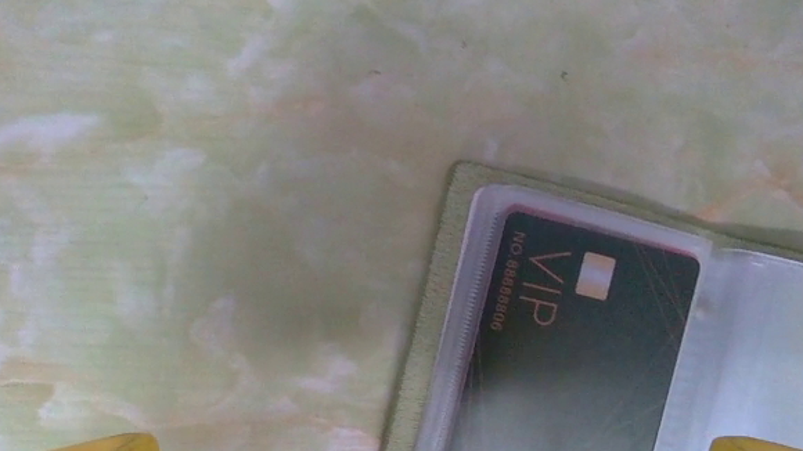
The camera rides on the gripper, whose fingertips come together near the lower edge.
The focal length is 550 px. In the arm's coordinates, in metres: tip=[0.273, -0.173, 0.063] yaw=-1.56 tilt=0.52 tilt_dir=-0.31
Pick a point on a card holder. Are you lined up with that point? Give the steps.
Card holder: pixel (418, 386)
Going straight down, the gripper lands at: (398, 366)
Error right in the image ≈ 0.006 m
Error up in the image ≈ -0.006 m
Image right, in the arm's axes = (cos(yaw), sin(yaw)) = (cos(-1.56), sin(-1.56)) = (0.011, -1.000)
Image up, in the arm's axes = (-sin(yaw), cos(yaw)) = (1.000, 0.011)
Move = error right · image right + error up · image up = 0.006 · (0.011, -1.000) + (-0.006) · (1.000, 0.011) = (-0.006, -0.006) m
New position = tip + move = (0.273, -0.173) + (-0.006, -0.006) = (0.267, -0.179) m
Distance to move = √((-0.006)² + (-0.006)²) = 0.008 m
Lined up (within 0.02 m)? 0.008 < 0.02, so yes
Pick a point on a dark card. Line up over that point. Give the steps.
Dark card: pixel (578, 400)
Going straight down, the gripper lands at: (398, 366)
Error right in the image ≈ 0.046 m
Error up in the image ≈ -0.007 m
Image right, in the arm's axes = (cos(yaw), sin(yaw)) = (cos(-1.56), sin(-1.56)) = (0.011, -1.000)
Image up, in the arm's axes = (-sin(yaw), cos(yaw)) = (1.000, 0.011)
Move = error right · image right + error up · image up = 0.046 · (0.011, -1.000) + (-0.007) · (1.000, 0.011) = (-0.006, -0.046) m
New position = tip + move = (0.273, -0.173) + (-0.006, -0.046) = (0.267, -0.219) m
Distance to move = √((-0.006)² + (-0.046)²) = 0.046 m
Lined up already (within 0.02 m)? 0.046 ≥ 0.02, so no
